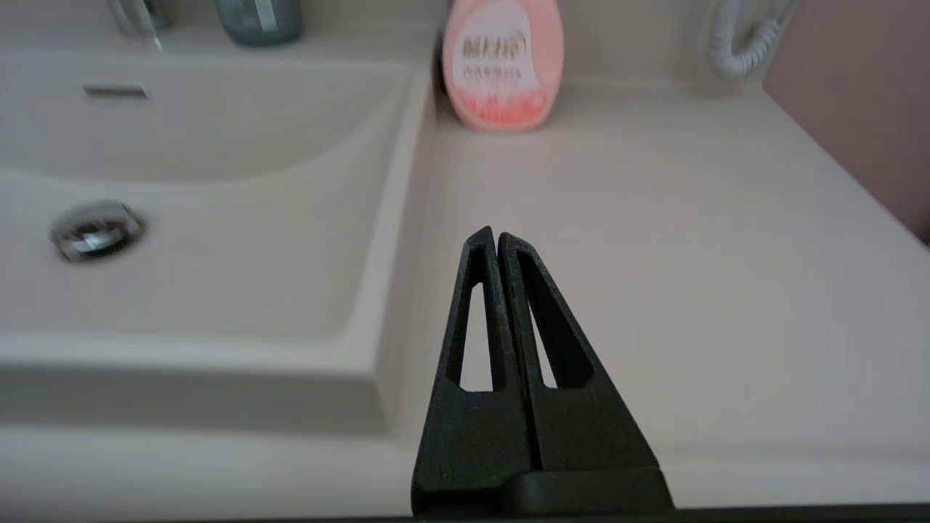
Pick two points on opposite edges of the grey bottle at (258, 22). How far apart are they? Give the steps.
Actual span ≈ 7.2 cm
Opposite edges: (221, 22), (301, 22)
Apparent span = 301 − 221 = 80 px
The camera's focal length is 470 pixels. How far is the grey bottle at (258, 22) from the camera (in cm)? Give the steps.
Depth = focal length × actual span / apparent span = 470 × 7.2 / 80 = 42.3 cm
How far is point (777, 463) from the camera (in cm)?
23.3
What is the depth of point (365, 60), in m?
0.437
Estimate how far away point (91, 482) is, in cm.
22.4
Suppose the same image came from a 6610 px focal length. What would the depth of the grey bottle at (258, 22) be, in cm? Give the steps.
Depth = focal length × actual span / apparent span = 6610 × 7.2 / 80 = 594.9 cm
